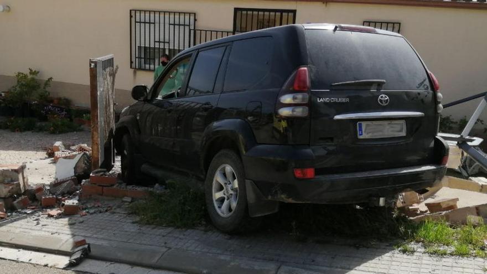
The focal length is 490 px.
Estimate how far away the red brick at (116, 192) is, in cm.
610.2
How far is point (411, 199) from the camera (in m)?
5.062
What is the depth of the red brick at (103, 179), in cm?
614.8
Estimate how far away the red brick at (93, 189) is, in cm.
617.2
